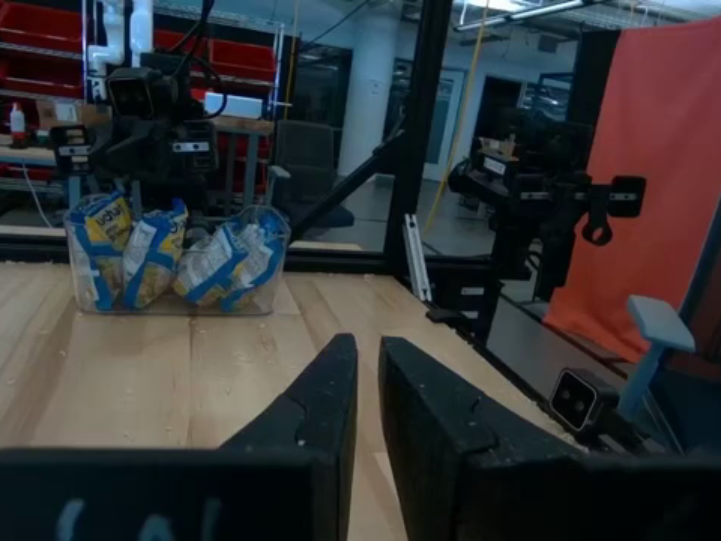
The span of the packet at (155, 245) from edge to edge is 2.2 in.
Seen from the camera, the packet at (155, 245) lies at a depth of 21.0 in.
